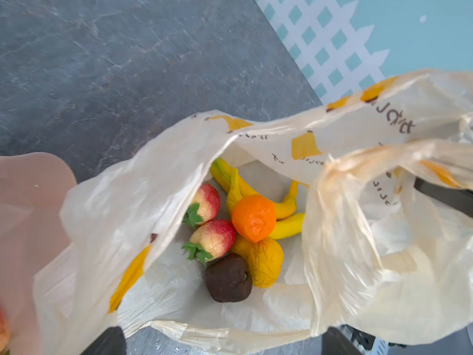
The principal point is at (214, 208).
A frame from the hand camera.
Prompt: Please state where the banana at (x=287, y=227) is relative to the camera as three numbers (x, y, z) in cm, using axes x forward, y left, z up.
Response: (40.0, -11.0, -3.5)

